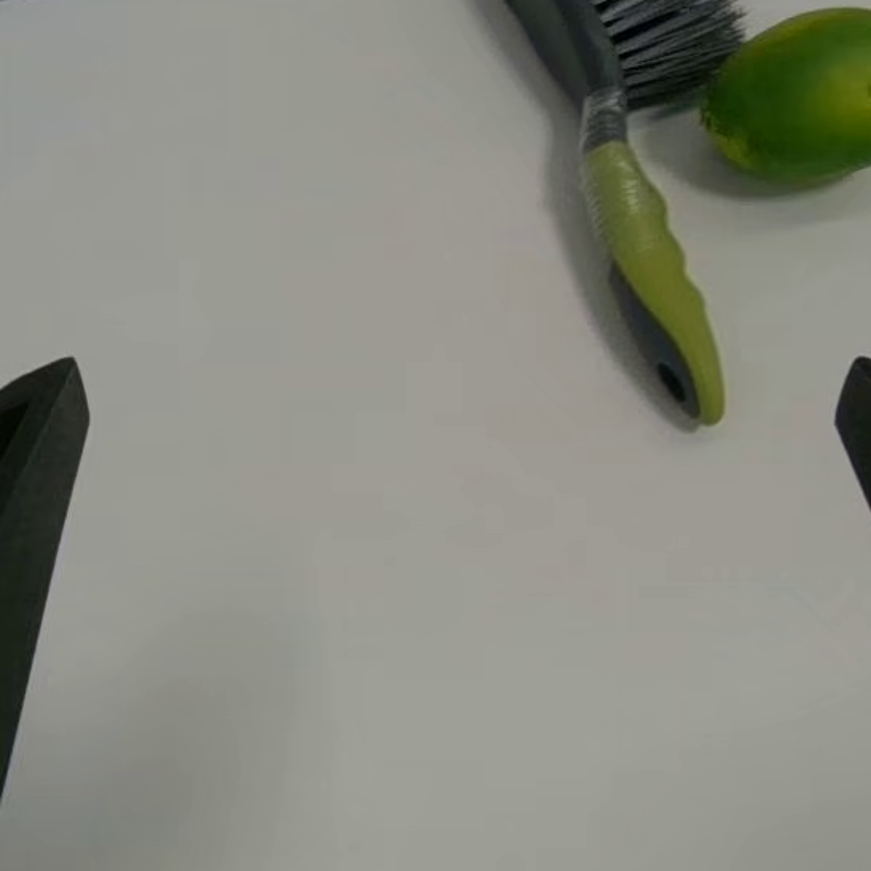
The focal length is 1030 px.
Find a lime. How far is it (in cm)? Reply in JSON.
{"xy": [819, 93], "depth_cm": 37.0}
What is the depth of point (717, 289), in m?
0.403
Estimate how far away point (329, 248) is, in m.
0.424
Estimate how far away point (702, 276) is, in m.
0.406
